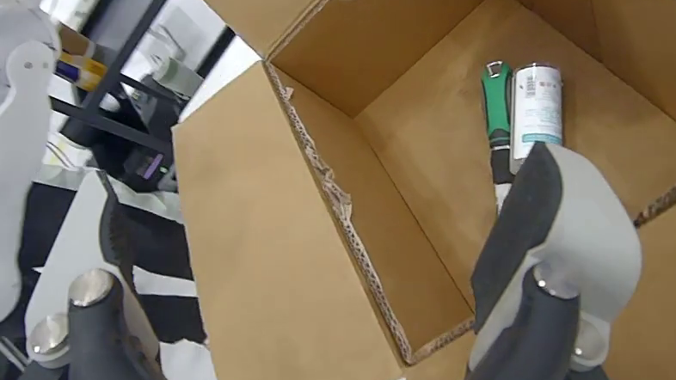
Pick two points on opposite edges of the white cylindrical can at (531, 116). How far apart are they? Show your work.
Real size ~ 4.0 cm
Opposite edges: (512, 116), (561, 118)
Size in pixels = sqrt((561 - 512)**2 + (118 - 116)**2) = 49 px
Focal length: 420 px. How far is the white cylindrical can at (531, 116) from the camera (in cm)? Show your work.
Depth = focal length * real size / size in pixels = 420 * 4.0 / 49 = 34.3 cm
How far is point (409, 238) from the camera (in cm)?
37.1
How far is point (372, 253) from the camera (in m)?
0.294
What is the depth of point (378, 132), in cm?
49.1
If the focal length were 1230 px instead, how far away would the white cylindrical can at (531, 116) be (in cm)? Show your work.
Depth = focal length * real size / size in pixels = 1230 * 4.0 / 49 = 100.4 cm
